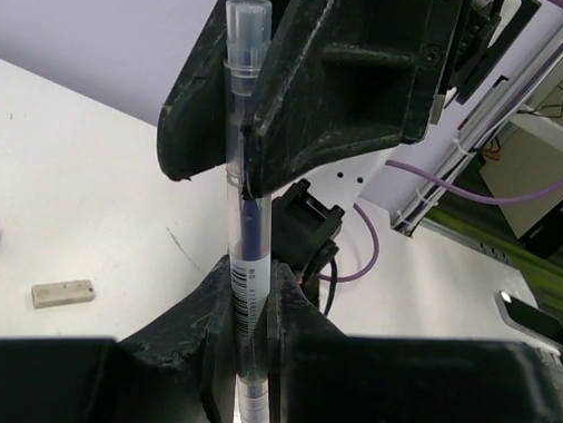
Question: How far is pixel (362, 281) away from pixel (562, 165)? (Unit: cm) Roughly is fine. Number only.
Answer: 297

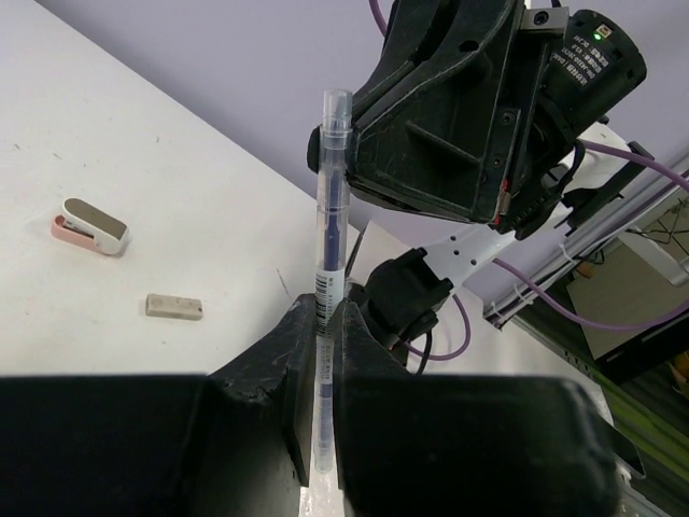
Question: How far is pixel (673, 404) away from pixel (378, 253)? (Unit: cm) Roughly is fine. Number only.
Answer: 390

